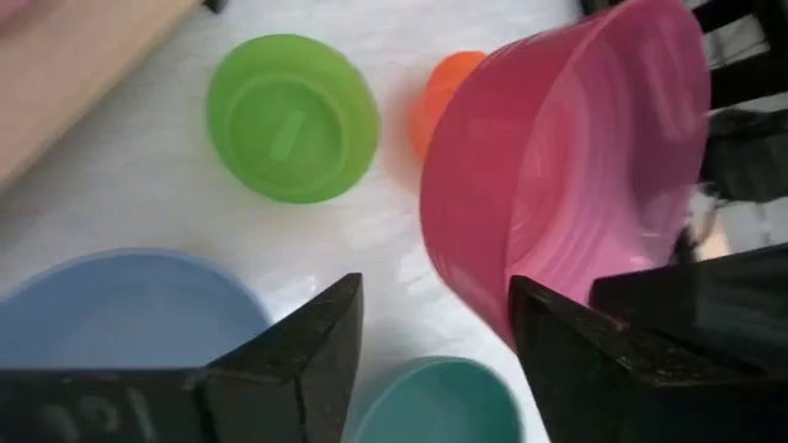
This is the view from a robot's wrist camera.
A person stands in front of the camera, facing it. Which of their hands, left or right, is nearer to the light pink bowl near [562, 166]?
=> left
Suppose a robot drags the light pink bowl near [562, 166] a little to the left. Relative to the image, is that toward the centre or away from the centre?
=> toward the centre
